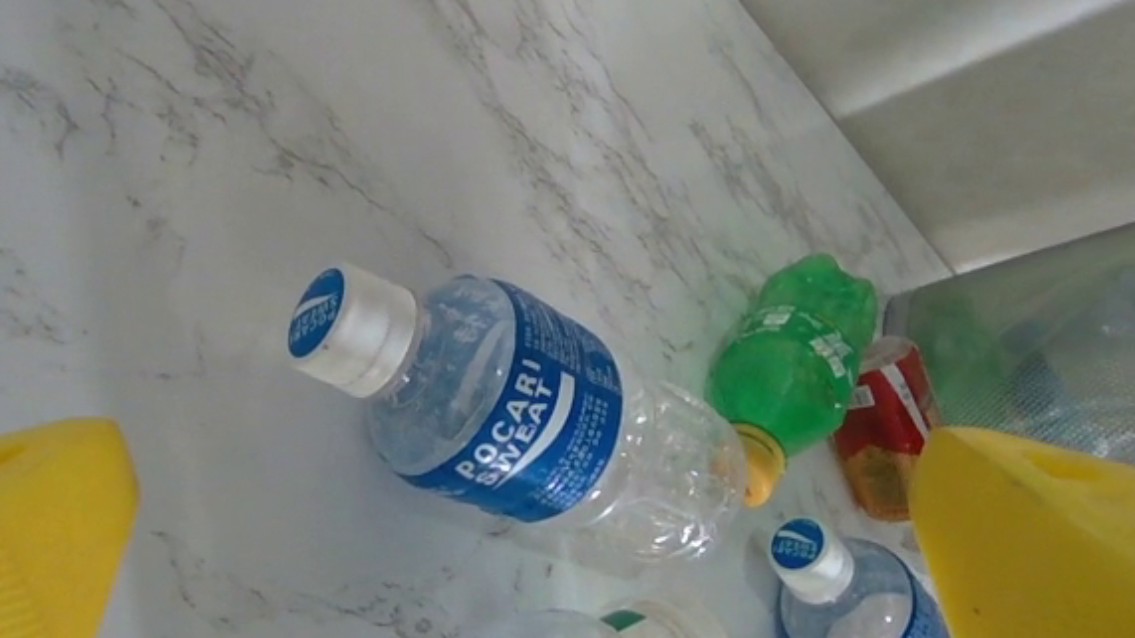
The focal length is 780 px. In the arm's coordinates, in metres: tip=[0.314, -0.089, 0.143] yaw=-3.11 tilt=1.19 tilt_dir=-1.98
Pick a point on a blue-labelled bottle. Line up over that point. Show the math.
Blue-labelled bottle: at (505, 412)
Where the gripper would land: (100, 530)
Gap right in the picture ≈ 0.070 m
Gap up in the picture ≈ 0.031 m
Picture right, in the arm's axes = (cos(yaw), sin(yaw)) = (cos(-3.11), sin(-3.11)) = (-1.000, -0.032)
Picture up, in the arm's axes = (-sin(yaw), cos(yaw)) = (0.032, -1.000)
Move = gap right × picture right + gap up × picture up = 0.070 × (-1.000, -0.032) + 0.031 × (0.032, -1.000) = (-0.069, -0.033) m
Goal = tip + move = (0.314, -0.089) + (-0.069, -0.033) = (0.245, -0.122) m
Distance to move = √((-0.069)² + (-0.033)²) = 0.076 m
Lined up already (within 0.02 m)? 0.076 ≥ 0.02, so no
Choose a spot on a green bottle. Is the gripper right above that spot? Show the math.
Green bottle: at (784, 378)
Where the gripper would land: (100, 530)
Gap right in the picture ≈ 0.258 m
Gap up in the picture ≈ 0.083 m
Picture right, in the arm's axes = (cos(yaw), sin(yaw)) = (cos(-3.11), sin(-3.11)) = (-1.000, -0.032)
Picture up, in the arm's axes = (-sin(yaw), cos(yaw)) = (0.032, -1.000)
Move = gap right × picture right + gap up × picture up = 0.258 × (-1.000, -0.032) + 0.083 × (0.032, -1.000) = (-0.255, -0.091) m
Goal = tip + move = (0.314, -0.089) + (-0.255, -0.091) = (0.059, -0.180) m
Distance to move = √((-0.255)² + (-0.091)²) = 0.271 m
Lined up (within 0.02 m)? 0.271 ≥ 0.02, so no
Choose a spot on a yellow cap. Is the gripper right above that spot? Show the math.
Yellow cap: at (766, 458)
Where the gripper would land: (100, 530)
Gap right in the picture ≈ 0.239 m
Gap up in the picture ≈ 0.045 m
Picture right, in the arm's axes = (cos(yaw), sin(yaw)) = (cos(-3.11), sin(-3.11)) = (-1.000, -0.032)
Picture up, in the arm's axes = (-sin(yaw), cos(yaw)) = (0.032, -1.000)
Move = gap right × picture right + gap up × picture up = 0.239 × (-1.000, -0.032) + 0.045 × (0.032, -1.000) = (-0.238, -0.053) m
Goal = tip + move = (0.314, -0.089) + (-0.238, -0.053) = (0.076, -0.142) m
Distance to move = √((-0.238)² + (-0.053)²) = 0.244 m
Lined up (within 0.02 m)? 0.244 ≥ 0.02, so no
